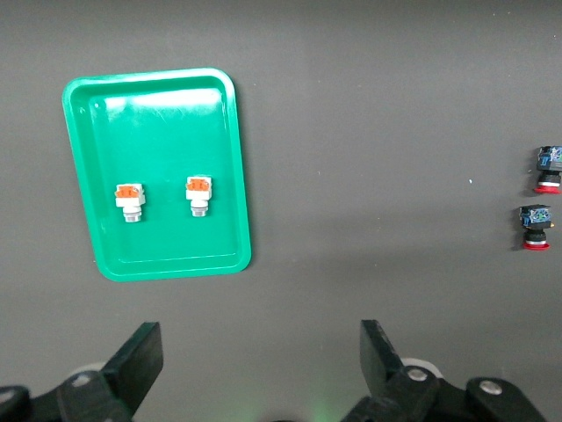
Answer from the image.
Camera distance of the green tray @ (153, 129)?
Close to 55.4 centimeters.
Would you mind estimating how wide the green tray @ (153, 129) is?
My estimate is 26.3 centimeters.
